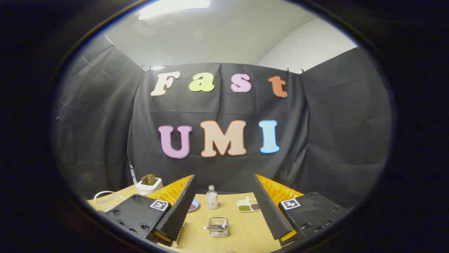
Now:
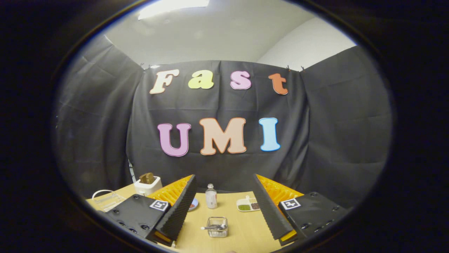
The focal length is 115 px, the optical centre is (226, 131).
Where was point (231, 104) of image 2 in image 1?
[232, 107]
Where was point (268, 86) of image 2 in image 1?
[268, 89]
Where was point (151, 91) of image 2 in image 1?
[151, 93]
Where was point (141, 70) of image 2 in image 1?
[142, 71]
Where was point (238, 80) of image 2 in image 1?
[239, 83]
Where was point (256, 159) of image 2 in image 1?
[255, 161]
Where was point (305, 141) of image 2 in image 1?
[304, 143]
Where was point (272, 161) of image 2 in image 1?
[271, 163]
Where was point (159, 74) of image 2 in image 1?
[160, 76]
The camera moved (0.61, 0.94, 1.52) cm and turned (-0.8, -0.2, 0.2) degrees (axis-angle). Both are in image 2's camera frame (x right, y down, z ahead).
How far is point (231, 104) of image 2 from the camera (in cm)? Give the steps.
Same point in image 1: (232, 107)
Lens distortion: small
With the camera's turn undone = (232, 107) rotated by (0.8, 0.2, -0.2) degrees = (232, 105)
Parallax in x = 232 − 231 = 1 px, too small to triangulate
Estimated depth ≈ 90.1 cm
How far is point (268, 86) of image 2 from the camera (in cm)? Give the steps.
Same point in image 1: (268, 89)
Lens distortion: too large to triangulate
Estimated depth ≈ 92.9 cm
